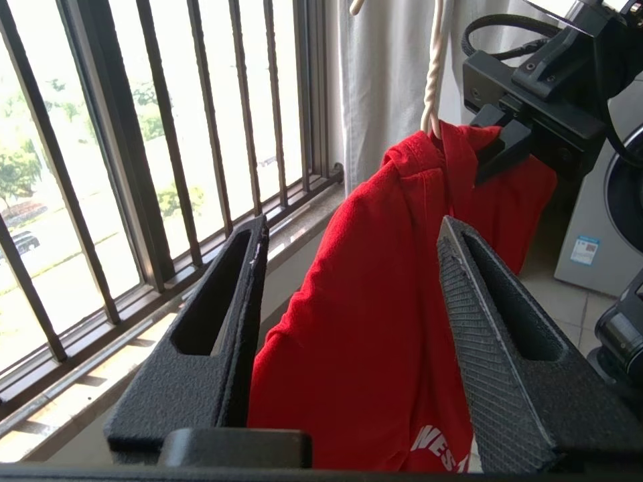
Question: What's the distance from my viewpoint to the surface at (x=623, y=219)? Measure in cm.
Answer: Around 129.2cm.

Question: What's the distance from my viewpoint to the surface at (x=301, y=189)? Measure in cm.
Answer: Around 152.0cm.

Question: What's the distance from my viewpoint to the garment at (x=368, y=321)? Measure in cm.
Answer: Around 20.9cm.

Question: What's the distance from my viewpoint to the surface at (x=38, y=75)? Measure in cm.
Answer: Around 73.3cm.

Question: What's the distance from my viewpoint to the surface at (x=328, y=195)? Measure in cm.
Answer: Around 158.6cm.

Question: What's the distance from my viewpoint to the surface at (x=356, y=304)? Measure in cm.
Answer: Around 20.2cm.

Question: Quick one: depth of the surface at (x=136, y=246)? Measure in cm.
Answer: Around 101.1cm.

